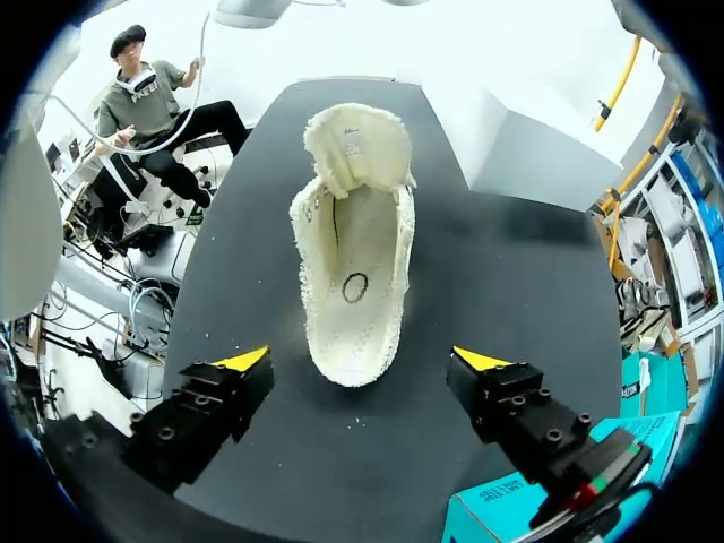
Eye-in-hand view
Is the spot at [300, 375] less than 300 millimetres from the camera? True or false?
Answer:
True
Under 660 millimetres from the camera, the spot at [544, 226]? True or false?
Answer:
True
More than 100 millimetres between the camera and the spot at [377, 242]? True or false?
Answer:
True
